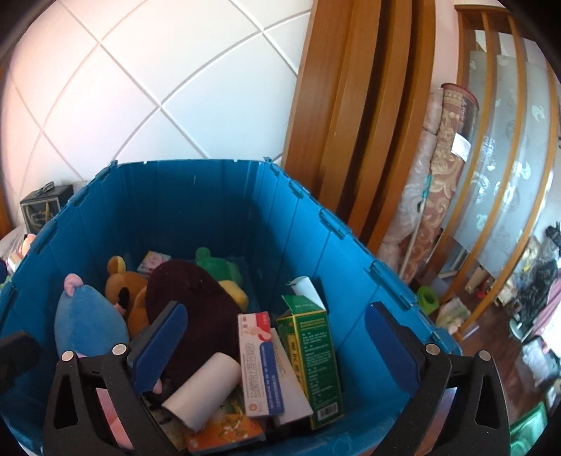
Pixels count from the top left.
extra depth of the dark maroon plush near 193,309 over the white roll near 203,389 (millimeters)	79
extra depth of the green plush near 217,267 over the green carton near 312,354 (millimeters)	233
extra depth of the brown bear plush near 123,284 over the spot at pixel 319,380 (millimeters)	38
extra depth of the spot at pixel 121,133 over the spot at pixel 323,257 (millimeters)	249
